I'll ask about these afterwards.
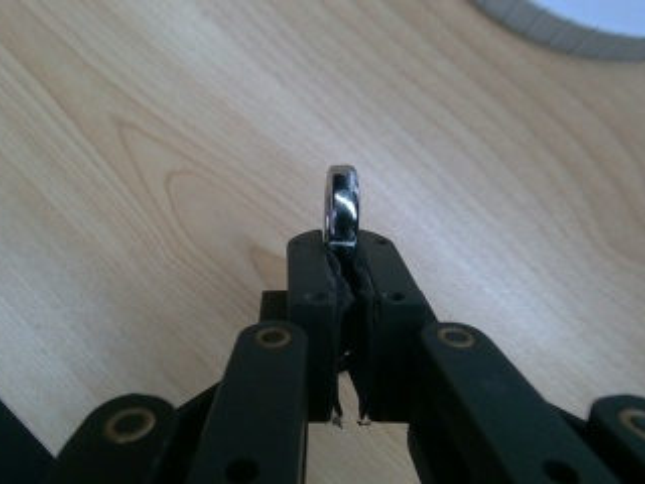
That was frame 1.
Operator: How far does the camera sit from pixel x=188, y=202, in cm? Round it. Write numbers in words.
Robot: Sixteen centimetres.
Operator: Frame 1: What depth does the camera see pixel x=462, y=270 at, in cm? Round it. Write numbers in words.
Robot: Seventeen centimetres.
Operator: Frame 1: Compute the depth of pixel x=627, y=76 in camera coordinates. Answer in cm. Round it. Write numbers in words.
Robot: Eighteen centimetres.
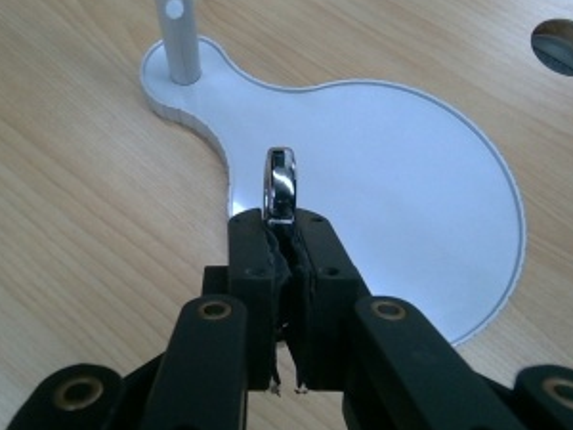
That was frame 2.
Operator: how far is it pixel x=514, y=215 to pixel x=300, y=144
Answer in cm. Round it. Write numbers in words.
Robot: Thirteen centimetres.
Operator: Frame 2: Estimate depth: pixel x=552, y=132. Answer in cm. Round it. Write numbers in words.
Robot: Twenty-nine centimetres.
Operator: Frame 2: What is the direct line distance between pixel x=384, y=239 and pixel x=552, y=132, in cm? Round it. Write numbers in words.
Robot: Fifteen centimetres.
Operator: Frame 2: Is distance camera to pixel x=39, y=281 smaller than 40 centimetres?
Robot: Yes.
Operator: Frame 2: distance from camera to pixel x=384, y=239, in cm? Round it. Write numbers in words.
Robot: Twenty-four centimetres.
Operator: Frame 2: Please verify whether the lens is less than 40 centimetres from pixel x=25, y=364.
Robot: Yes.
